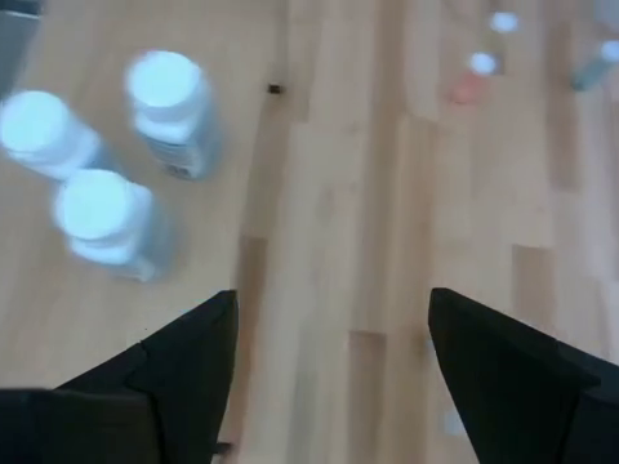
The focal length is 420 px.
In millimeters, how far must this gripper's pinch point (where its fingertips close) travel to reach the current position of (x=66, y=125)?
194

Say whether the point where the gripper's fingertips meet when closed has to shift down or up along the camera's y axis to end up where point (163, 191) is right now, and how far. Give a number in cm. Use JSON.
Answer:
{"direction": "up", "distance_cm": 5.0}

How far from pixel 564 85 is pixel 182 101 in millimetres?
524

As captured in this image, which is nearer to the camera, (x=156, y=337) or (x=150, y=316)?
(x=156, y=337)

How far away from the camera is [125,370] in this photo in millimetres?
63

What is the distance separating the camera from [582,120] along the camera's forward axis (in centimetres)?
53.4

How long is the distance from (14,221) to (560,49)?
0.658 m

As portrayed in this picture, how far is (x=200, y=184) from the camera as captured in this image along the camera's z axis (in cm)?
30.9

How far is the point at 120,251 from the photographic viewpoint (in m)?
0.226

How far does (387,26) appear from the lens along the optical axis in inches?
22.03

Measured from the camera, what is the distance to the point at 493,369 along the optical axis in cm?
7.9

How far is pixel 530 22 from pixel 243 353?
57.5cm

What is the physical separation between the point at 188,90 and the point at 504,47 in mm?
492

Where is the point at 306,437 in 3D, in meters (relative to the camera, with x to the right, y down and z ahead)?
(-0.003, 0.196, 0.395)

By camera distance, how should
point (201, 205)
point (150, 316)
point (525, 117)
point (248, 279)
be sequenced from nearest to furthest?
point (150, 316), point (201, 205), point (248, 279), point (525, 117)

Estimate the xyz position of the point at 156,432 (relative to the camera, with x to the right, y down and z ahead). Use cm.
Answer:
(-2.2, 2.9, 5.8)

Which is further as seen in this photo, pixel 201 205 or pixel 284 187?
pixel 284 187

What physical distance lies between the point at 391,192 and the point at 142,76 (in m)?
0.314

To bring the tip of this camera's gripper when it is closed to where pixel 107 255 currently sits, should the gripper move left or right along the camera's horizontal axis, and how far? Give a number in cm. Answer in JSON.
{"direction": "left", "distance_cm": 11.7}

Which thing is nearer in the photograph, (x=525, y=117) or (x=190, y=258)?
(x=190, y=258)

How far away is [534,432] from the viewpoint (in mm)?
68

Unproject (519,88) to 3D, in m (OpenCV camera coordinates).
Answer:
(0.268, -0.184, 0.543)

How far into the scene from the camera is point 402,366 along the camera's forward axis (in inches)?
16.65

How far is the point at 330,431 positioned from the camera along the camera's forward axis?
39.8 centimetres

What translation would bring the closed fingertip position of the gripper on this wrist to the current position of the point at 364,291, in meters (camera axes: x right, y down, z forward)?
(0.051, 0.043, 0.335)

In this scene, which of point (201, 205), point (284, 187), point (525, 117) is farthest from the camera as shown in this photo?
point (525, 117)

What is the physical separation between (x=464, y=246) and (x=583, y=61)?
0.325 meters
